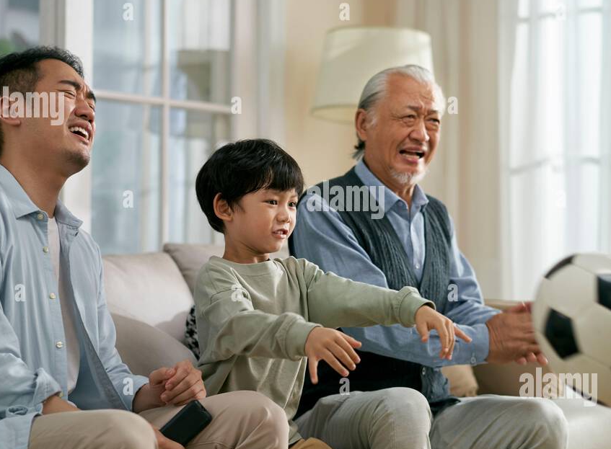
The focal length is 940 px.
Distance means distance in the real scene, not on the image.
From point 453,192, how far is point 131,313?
1.98 m

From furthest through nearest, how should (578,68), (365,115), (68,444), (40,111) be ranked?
1. (578,68)
2. (365,115)
3. (40,111)
4. (68,444)

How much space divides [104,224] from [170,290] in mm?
937

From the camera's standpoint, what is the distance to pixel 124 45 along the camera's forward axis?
10.5 ft

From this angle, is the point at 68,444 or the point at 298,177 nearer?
the point at 68,444

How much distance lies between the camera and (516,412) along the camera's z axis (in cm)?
195

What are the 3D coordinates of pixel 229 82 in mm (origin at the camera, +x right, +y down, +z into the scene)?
(-289, -538, 3574)

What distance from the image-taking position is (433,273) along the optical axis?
2156 millimetres

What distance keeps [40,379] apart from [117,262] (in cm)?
90

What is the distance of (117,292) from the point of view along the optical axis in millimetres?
2163

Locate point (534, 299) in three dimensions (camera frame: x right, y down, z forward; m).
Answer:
(0.42, 0.14, 1.71)

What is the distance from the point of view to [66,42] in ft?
9.71

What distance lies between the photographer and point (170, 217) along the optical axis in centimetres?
337

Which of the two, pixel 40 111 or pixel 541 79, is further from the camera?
pixel 541 79

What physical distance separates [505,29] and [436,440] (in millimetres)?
2178

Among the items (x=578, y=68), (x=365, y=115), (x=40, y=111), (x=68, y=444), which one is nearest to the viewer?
(x=68, y=444)

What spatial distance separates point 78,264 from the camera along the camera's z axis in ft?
5.52

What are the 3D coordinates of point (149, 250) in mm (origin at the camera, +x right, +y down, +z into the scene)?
(-546, 91, 3317)

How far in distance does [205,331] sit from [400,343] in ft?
1.35

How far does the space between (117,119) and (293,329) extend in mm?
1842

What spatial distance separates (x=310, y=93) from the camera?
3824 mm

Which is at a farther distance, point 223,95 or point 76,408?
point 223,95

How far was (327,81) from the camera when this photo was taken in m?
3.47
